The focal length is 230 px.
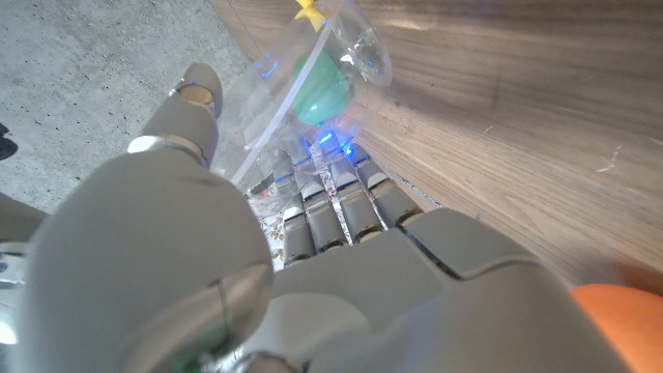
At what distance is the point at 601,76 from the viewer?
0.094 meters

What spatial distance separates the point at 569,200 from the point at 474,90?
8.6 centimetres

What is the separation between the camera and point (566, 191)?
142 mm

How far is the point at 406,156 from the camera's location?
0.291 meters

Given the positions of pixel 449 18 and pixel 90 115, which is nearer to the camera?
pixel 449 18

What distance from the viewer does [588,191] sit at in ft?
0.428

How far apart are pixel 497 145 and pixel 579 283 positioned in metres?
0.134

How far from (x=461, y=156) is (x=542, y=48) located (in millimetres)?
106

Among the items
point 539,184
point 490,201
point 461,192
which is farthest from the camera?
point 461,192

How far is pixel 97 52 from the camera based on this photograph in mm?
565

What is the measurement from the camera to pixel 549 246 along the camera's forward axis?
188mm

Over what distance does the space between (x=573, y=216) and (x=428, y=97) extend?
0.119m

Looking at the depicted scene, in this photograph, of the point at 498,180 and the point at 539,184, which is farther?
the point at 498,180

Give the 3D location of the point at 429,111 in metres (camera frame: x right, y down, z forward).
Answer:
(0.087, -0.062, 0.196)

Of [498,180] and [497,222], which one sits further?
[497,222]

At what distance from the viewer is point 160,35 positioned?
1.997 feet

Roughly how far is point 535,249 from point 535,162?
0.341 ft

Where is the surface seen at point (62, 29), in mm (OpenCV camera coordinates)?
(-590, -334, 520)

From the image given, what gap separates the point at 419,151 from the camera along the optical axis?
257 millimetres

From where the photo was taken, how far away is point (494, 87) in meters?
0.134

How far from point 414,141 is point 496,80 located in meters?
0.120

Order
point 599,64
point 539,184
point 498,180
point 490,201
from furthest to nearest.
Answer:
point 490,201
point 498,180
point 539,184
point 599,64

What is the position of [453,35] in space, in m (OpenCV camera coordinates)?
(0.073, -0.082, 0.133)
